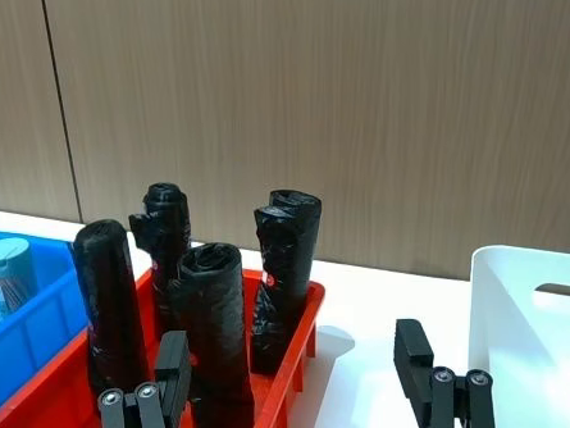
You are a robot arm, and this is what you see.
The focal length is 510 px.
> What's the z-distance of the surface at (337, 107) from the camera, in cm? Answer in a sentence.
Relative to the camera, the surface at (337, 107) sits at a depth of 57.4 centimeters.
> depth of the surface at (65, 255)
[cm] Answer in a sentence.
The distance between the lens and the surface at (65, 255) is 54.8 centimeters.
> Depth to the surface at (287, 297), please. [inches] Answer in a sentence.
Looking through the camera, the surface at (287, 297) is about 17.5 inches away.
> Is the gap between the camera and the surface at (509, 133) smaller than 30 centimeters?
Nope.
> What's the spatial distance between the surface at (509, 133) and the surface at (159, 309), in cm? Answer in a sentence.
The Euclidean distance from the surface at (509, 133) to the surface at (159, 309) measures 39.9 centimeters.
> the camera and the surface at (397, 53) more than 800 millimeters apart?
Nope.
